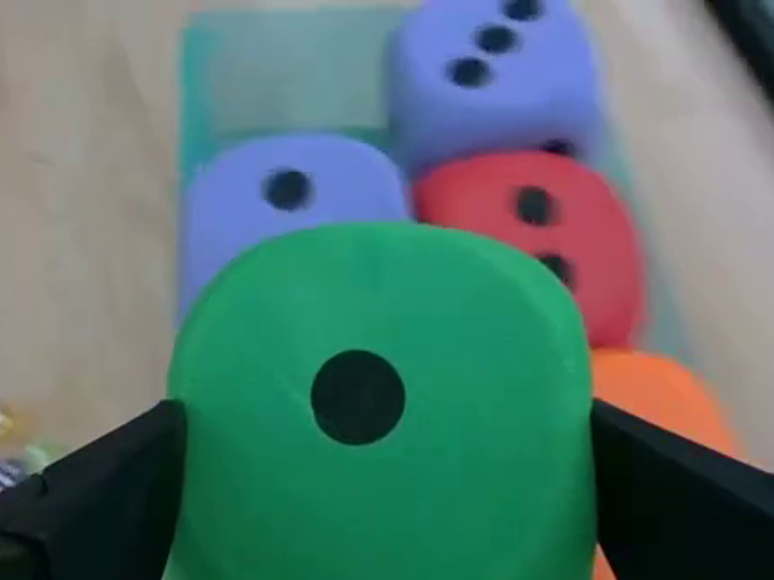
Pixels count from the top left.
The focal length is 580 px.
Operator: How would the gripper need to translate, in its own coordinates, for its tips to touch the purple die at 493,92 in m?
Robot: 0.054 m right, 0.060 m up and 0.135 m forward, relative to the hand.
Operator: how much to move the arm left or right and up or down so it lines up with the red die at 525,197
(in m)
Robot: Move 0.062 m right and 0.025 m up.
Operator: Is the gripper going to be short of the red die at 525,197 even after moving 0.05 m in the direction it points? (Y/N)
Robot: Y
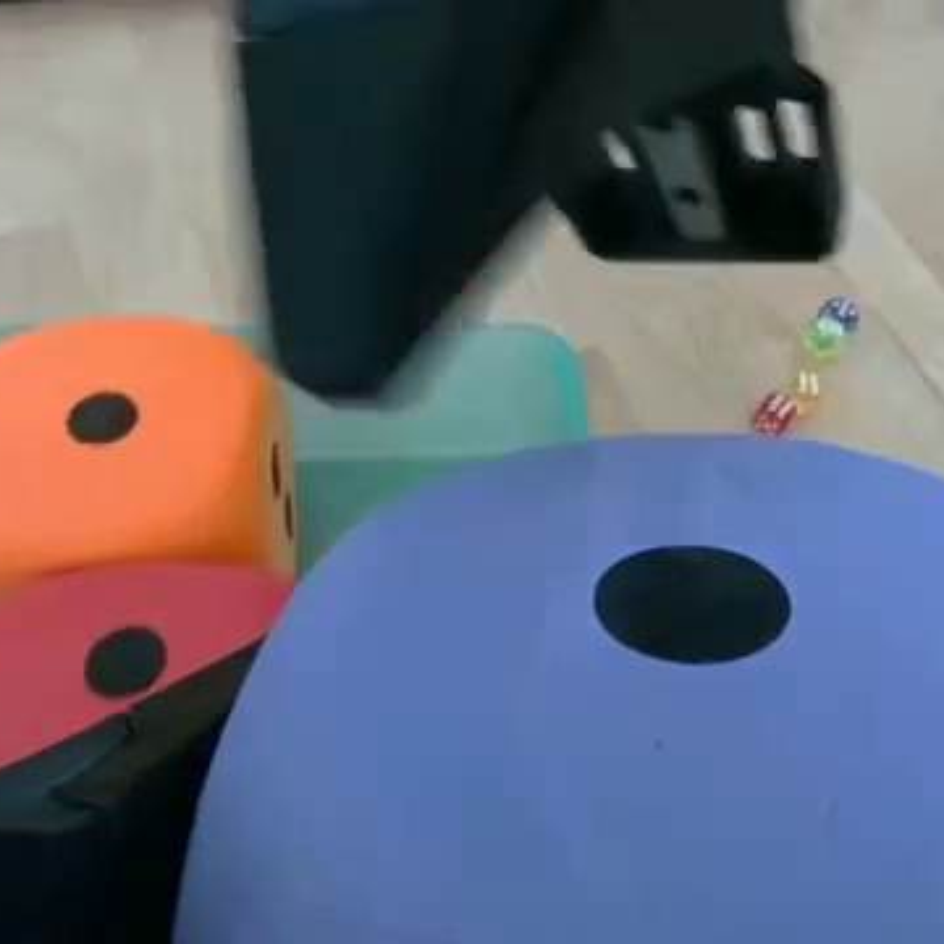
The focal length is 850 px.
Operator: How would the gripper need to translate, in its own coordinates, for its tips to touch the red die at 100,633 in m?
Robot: 0.119 m left, 0.039 m down and 0.066 m forward, relative to the hand.
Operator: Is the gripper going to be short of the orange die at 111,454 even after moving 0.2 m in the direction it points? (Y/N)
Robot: N
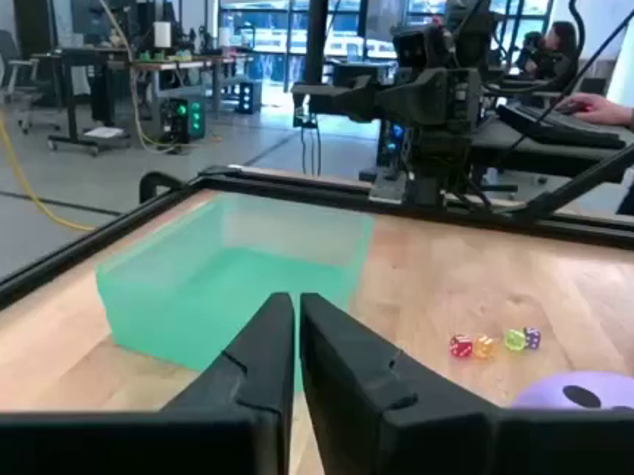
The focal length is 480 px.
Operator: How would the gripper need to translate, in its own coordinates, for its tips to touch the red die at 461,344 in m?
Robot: 0.169 m right, 0.180 m down and 0.252 m forward, relative to the hand.
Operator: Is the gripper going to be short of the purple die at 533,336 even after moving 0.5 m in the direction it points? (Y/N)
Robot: N
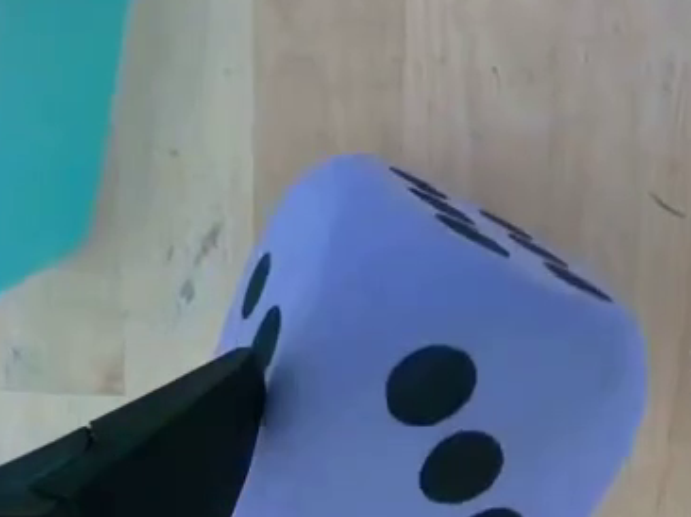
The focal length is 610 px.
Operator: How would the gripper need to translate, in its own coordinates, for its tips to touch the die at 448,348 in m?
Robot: 0.005 m left, 0.003 m up and 0.001 m forward, relative to the hand.
